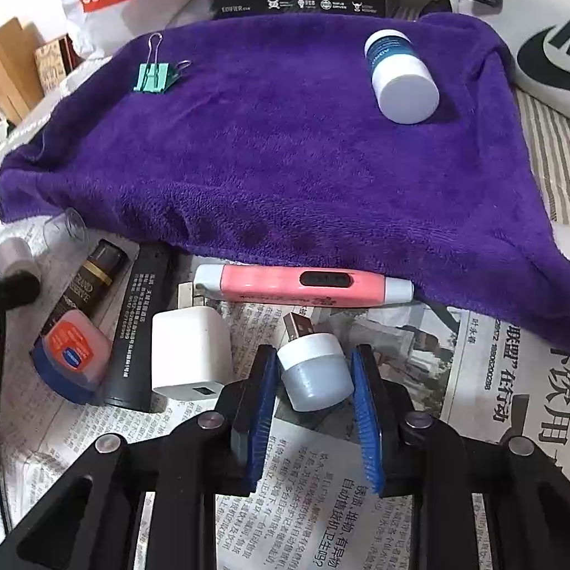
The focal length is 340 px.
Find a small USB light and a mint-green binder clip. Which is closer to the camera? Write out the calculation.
Small USB light: at (314, 371), depth ≈ 10.4 cm
Mint-green binder clip: at (156, 75), depth ≈ 23.1 cm
Compare the depths: 10.4 < 23.1
Closer to the camera: small USB light
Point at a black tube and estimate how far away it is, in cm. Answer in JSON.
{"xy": [139, 330], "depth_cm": 12.9}
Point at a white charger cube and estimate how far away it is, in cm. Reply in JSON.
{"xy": [189, 357], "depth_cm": 10.6}
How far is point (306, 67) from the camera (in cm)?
23.0
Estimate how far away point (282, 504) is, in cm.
10.1
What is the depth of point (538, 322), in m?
0.12
